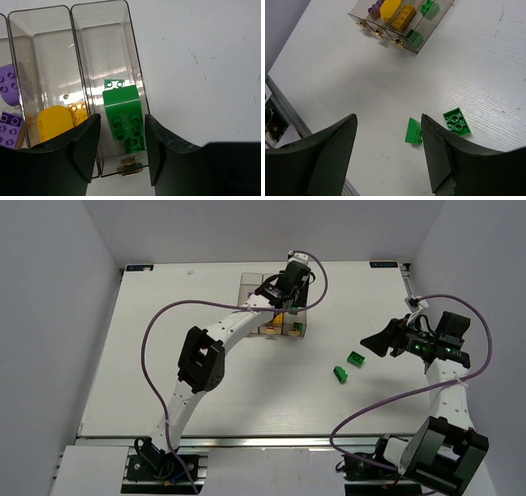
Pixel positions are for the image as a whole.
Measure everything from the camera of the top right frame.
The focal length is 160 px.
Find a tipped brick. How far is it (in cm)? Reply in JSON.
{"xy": [413, 131], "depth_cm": 29.9}
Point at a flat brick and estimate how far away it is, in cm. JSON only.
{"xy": [456, 121], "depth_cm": 27.6}
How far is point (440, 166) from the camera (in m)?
0.088
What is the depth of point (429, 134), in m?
0.117
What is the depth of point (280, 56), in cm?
75.0
